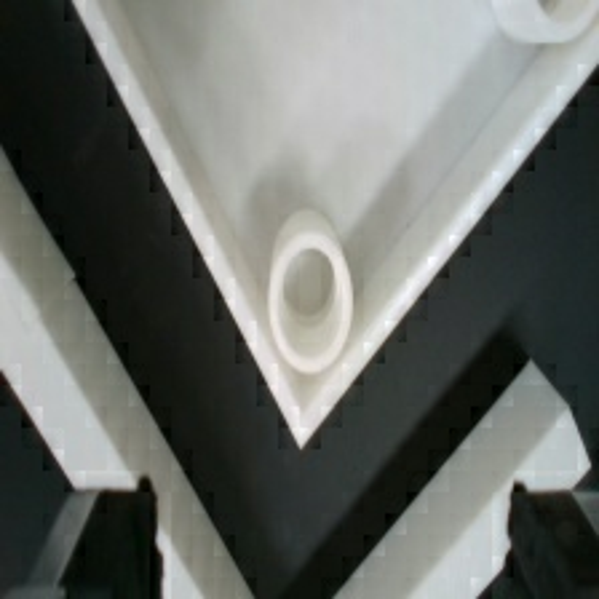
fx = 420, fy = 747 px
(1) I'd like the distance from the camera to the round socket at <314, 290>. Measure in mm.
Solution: 194 mm
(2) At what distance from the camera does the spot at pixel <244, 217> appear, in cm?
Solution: 18.8 cm
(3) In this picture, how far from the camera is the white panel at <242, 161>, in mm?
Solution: 184 mm
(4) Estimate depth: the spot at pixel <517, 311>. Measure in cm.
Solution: 20.3 cm
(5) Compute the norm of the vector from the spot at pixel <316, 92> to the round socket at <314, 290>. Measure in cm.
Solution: 4.9 cm
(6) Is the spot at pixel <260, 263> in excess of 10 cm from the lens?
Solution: Yes
